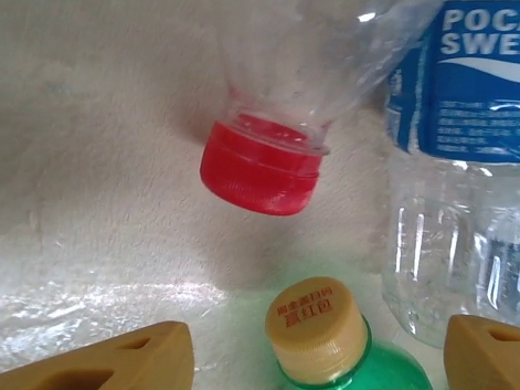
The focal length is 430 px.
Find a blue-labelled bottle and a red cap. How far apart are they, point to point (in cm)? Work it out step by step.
Blue-labelled bottle: at (486, 109), depth ≈ 12.3 cm
Red cap: at (263, 177), depth ≈ 10.8 cm
Gap in the image plane ≈ 6.5 cm
Depth gap = 12.3 - 10.8 = 1.5 cm
Distance = √(gap in the image plane² + depth gap²) = √(6.5² + 1.5²) = 6.7 cm
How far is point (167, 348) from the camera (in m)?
0.081
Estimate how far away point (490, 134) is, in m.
0.125
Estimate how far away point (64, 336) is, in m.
0.127
